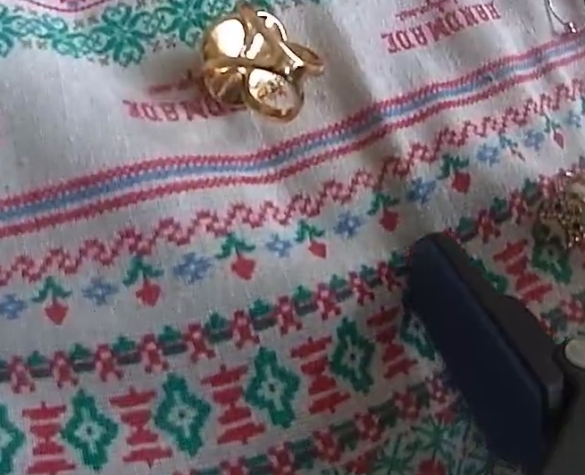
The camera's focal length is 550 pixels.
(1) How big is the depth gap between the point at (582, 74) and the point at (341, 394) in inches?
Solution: Estimated 1.4 in.
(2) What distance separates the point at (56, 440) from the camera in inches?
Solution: Maybe 3.6 in.
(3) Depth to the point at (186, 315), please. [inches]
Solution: The camera is 4.1 in from the point at (186, 315).
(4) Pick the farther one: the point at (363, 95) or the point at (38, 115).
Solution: The point at (363, 95), by depth.
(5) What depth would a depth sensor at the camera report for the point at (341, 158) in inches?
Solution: Looks like 4.8 in.
